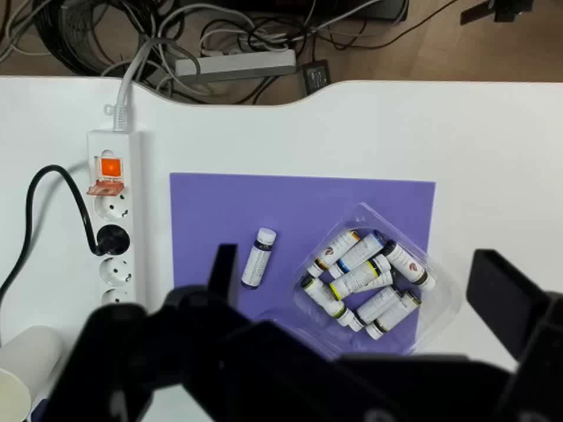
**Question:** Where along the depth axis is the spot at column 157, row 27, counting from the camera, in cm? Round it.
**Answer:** 138 centimetres

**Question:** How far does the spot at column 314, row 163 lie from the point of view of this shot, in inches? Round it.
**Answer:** 21 inches

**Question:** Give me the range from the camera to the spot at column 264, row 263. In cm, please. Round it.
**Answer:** 53 centimetres

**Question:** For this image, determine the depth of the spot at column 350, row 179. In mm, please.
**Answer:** 526 millimetres

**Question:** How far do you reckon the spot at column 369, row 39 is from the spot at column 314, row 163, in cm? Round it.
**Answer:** 104 centimetres

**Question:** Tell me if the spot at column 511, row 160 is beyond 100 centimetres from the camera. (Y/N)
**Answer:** N

